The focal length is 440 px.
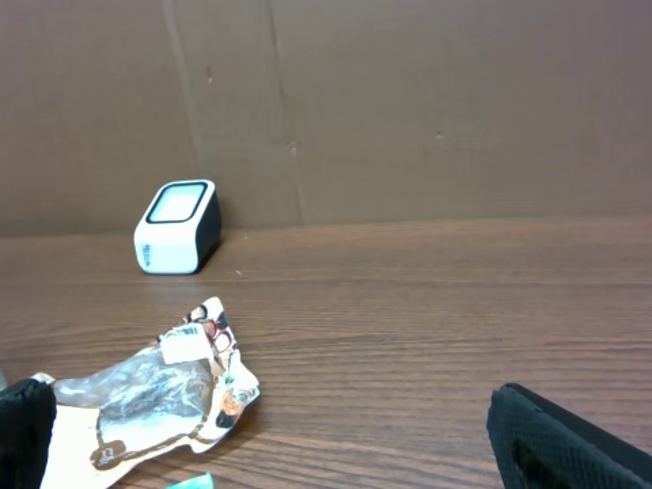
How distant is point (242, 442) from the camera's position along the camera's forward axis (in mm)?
314

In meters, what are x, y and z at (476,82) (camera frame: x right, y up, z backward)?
(0.174, 0.191, -0.535)

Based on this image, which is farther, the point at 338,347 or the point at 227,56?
the point at 227,56

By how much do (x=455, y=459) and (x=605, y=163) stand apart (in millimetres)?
427

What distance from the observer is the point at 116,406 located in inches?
12.35

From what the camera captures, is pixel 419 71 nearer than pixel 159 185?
Yes

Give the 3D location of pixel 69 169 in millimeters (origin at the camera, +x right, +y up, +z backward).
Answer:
(-427, 126, -693)

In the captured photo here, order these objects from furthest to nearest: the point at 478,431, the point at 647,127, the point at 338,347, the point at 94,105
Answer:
the point at 94,105 → the point at 647,127 → the point at 338,347 → the point at 478,431

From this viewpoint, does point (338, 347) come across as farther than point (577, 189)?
No

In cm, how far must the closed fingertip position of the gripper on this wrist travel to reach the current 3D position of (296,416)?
25.5

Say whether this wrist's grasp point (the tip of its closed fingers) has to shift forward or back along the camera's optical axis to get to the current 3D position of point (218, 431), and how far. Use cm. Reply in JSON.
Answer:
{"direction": "forward", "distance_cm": 21.4}

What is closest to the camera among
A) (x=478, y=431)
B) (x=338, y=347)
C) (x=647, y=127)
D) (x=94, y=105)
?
(x=478, y=431)

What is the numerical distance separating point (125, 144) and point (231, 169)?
0.18 meters

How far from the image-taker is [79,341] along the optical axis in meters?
0.44

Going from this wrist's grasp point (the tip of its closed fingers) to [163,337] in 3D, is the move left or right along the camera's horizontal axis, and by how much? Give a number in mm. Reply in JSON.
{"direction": "left", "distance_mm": 134}

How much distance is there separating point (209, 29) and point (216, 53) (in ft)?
0.10

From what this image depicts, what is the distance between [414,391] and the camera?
344 mm

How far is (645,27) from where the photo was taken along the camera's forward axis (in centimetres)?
48.7

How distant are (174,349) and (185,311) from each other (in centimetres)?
12.2

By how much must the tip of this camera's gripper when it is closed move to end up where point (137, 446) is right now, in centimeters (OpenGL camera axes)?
(-12.2, -10.7, -20.2)

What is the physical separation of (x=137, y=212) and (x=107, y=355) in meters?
0.34

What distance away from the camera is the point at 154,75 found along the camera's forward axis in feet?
1.96

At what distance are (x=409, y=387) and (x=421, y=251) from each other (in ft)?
0.74

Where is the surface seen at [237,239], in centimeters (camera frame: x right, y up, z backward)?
(-13.1, 0.7, -63.4)

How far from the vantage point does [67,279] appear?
579 mm

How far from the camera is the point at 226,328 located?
1.269ft

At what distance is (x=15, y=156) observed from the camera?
703mm
